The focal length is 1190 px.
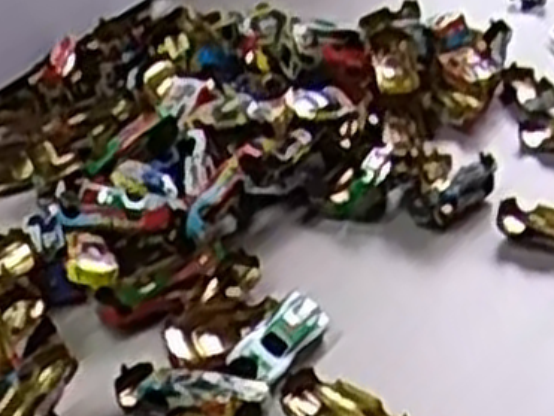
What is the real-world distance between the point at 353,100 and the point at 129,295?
21.0cm

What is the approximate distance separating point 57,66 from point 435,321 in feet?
1.243

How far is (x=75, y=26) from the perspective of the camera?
0.946 meters

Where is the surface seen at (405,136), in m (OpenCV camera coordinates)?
(0.085, -0.047, 0.782)

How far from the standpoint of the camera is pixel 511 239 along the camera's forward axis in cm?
67.4

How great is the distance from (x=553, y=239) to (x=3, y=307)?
0.305 m

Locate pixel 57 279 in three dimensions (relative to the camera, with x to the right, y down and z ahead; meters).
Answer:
(-0.117, 0.039, 0.645)

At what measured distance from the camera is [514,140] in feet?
2.548

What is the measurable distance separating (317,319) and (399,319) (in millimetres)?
44

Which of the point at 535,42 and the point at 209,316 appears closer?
the point at 209,316

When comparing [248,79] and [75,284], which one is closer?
[75,284]

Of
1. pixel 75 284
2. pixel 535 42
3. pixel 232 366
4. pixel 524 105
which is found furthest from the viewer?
pixel 535 42

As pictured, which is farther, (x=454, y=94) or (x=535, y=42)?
(x=535, y=42)

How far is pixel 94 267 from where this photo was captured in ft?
2.113

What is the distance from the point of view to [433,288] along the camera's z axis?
2.130 ft

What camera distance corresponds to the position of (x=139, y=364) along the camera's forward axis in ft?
1.951

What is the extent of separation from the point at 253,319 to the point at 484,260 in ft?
0.469

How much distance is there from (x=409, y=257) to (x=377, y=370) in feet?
0.375

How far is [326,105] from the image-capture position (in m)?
0.735

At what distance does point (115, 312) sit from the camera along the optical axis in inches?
25.07

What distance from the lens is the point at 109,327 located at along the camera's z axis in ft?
2.082

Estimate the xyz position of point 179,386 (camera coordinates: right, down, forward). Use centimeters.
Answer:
(-4.7, 8.6, 57.2)

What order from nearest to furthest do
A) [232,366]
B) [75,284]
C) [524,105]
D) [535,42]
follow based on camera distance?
[232,366] → [75,284] → [524,105] → [535,42]
